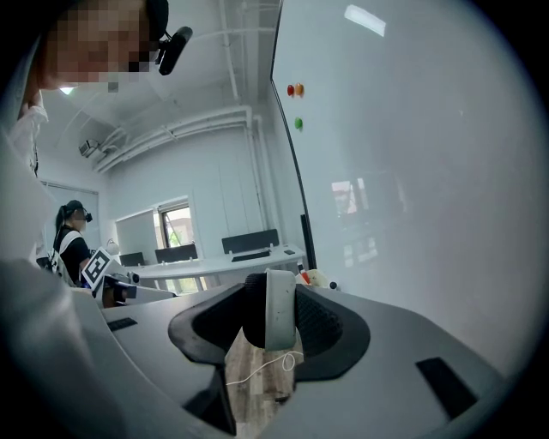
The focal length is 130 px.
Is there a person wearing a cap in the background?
Yes, on the left.
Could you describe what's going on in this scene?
A gripper with black jaws is holding a white object in a bright room with pale walls. A large whiteboard stands on the right, while desks and a window are in the background. One person leans in close at the upper left, and another person in a cap is further back.
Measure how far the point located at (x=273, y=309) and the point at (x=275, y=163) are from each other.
2.11 meters
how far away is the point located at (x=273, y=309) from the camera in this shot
0.08 meters
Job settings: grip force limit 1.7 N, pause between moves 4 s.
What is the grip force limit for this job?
1.7 N
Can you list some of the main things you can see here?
Whiteboard, magnets, two people, desks, window, gripper, white object
